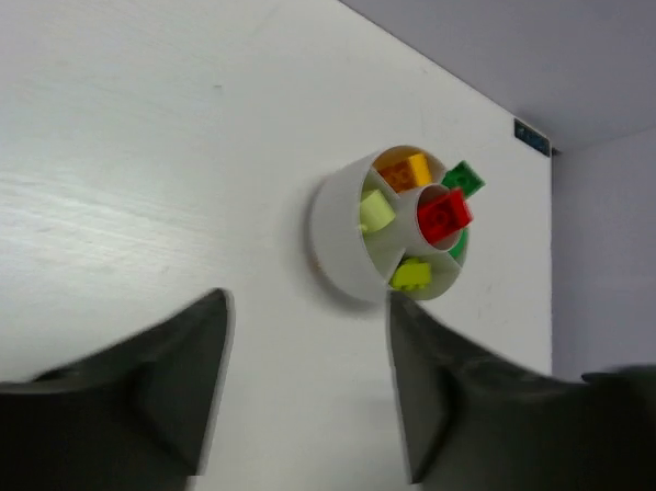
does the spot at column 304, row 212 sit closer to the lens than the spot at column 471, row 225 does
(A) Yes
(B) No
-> (A) Yes
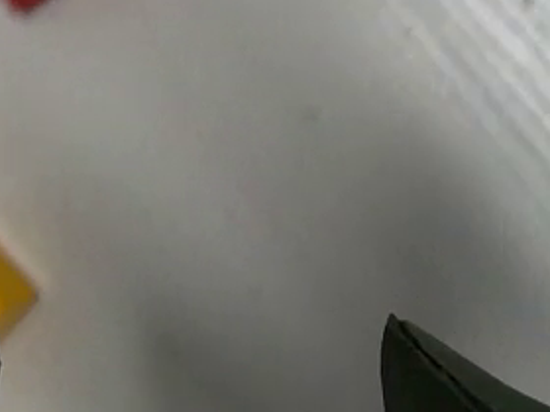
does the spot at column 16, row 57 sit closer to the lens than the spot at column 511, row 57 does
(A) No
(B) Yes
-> (A) No
